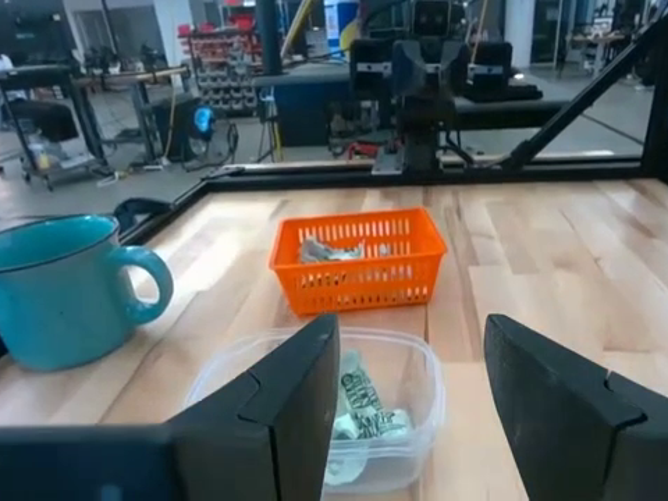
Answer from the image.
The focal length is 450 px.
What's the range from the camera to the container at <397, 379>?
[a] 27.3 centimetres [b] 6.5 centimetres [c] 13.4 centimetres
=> [a] 27.3 centimetres
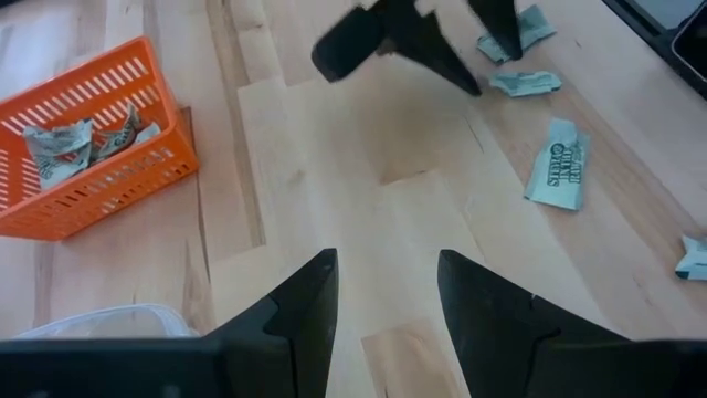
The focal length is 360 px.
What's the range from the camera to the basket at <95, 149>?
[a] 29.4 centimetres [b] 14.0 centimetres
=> [a] 29.4 centimetres
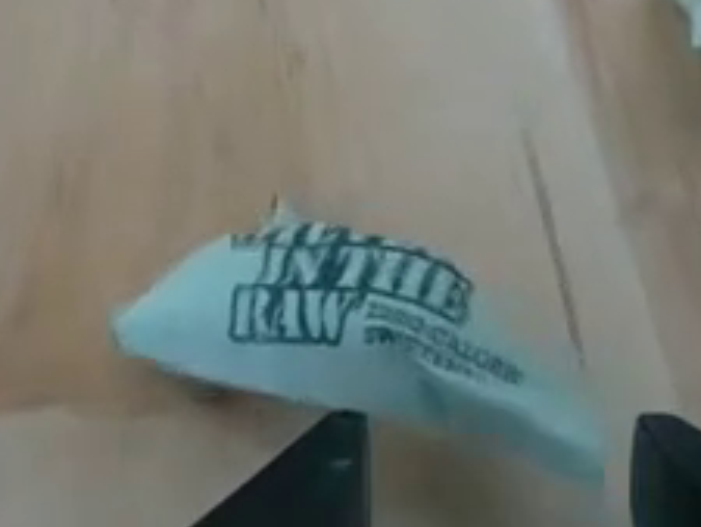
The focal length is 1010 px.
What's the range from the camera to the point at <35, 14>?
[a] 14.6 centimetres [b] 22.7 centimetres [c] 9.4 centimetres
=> [a] 14.6 centimetres
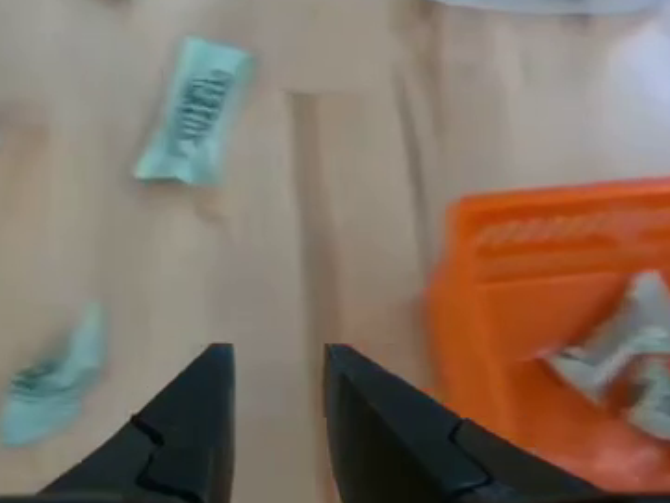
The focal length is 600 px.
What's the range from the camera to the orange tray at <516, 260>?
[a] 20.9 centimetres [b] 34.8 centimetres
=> [a] 20.9 centimetres
